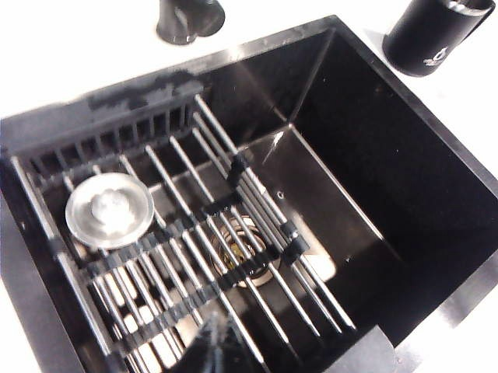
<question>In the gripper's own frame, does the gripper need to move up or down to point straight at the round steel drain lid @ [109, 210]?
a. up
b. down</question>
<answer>b. down</answer>
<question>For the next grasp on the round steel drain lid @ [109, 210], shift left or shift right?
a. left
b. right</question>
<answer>a. left</answer>
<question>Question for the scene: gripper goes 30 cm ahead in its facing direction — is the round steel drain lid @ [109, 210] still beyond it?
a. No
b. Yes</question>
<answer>a. No</answer>
